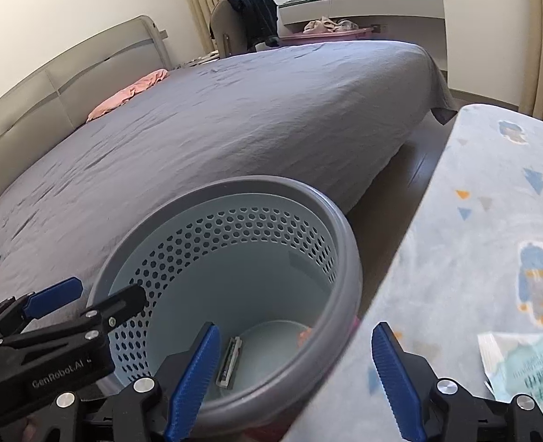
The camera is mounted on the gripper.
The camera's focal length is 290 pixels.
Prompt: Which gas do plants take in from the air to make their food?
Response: Carbon dioxide

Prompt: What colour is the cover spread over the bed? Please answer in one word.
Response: Grey

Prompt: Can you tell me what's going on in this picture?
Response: A robotic gripper with black and blue parts is positioned over a round perforated basket, between a bed with a grey cover and a surface with a pale patterned covering.

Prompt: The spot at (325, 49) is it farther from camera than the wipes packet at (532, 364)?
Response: yes

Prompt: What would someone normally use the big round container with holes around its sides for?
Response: It is normally used for holding laundry or other household items.

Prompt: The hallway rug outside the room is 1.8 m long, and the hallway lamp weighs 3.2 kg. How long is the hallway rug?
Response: The hallway rug is 1.8 m long.

